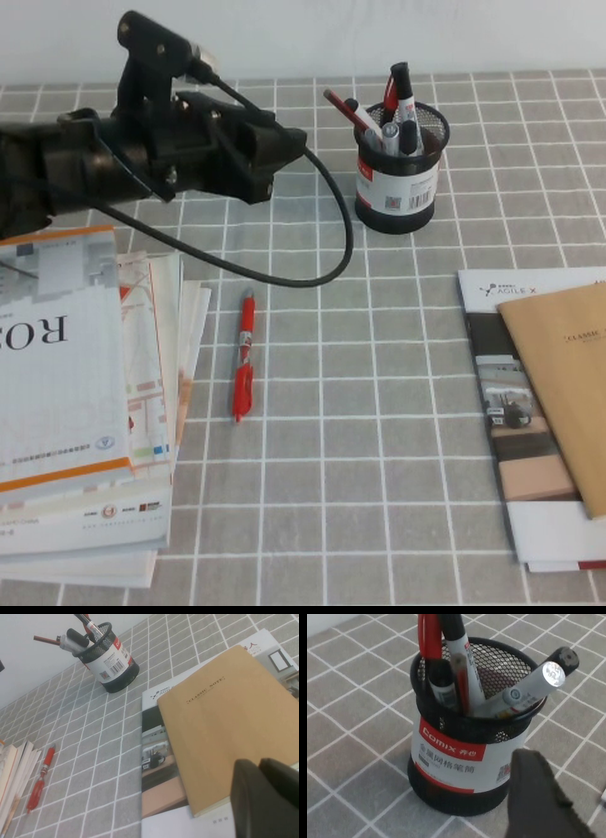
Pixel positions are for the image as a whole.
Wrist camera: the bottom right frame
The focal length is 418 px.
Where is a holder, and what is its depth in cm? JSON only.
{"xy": [456, 752], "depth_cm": 26.3}
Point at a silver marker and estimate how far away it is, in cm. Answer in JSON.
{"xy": [532, 687], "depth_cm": 22.5}
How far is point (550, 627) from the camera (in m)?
0.520
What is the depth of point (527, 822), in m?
0.073
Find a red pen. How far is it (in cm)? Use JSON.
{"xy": [429, 635], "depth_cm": 27.2}
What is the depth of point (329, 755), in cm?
33.6
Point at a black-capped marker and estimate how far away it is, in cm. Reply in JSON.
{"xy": [453, 638], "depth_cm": 27.1}
